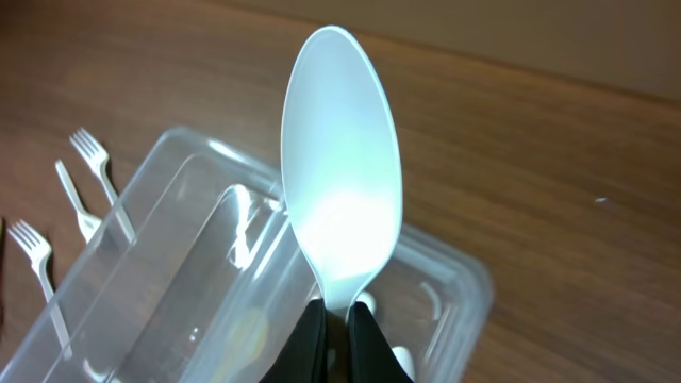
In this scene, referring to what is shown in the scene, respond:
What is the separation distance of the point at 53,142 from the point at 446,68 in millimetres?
500

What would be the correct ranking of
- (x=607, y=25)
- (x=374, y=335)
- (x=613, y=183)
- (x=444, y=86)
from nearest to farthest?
(x=374, y=335)
(x=607, y=25)
(x=613, y=183)
(x=444, y=86)

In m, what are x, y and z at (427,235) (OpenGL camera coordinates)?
(0.079, -0.040, -0.305)

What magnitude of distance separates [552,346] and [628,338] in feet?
0.169

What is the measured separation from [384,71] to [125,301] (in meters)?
0.361

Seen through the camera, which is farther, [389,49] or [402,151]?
[389,49]

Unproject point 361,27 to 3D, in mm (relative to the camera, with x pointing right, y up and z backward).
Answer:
(27, 182, -384)

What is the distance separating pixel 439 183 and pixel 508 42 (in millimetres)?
143

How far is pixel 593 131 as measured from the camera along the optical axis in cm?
30.1

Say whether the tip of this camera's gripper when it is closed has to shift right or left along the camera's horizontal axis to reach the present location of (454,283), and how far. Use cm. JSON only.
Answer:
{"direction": "right", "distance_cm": 9.8}

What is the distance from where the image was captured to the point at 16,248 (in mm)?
405

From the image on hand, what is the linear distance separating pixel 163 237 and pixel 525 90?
0.394m

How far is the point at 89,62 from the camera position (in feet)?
1.595

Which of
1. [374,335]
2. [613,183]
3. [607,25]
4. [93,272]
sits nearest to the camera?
[374,335]

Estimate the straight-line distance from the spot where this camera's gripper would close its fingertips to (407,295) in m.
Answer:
0.213

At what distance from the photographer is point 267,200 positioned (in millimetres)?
349

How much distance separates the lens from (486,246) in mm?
292

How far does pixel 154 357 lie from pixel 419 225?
278 mm

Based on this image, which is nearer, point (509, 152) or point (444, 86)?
point (509, 152)

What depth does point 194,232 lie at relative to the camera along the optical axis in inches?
14.11

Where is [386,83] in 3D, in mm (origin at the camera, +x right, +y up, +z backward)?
(52, 113, -364)

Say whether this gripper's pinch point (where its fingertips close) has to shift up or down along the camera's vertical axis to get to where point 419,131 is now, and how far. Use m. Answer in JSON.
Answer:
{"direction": "up", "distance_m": 0.093}

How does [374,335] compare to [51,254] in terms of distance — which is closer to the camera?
[374,335]

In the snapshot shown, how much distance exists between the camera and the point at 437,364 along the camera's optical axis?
271mm

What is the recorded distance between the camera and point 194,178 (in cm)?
38.1

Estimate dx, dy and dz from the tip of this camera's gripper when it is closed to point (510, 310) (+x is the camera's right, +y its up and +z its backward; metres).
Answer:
(0.138, -0.060, -0.178)

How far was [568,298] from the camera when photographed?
0.873 feet
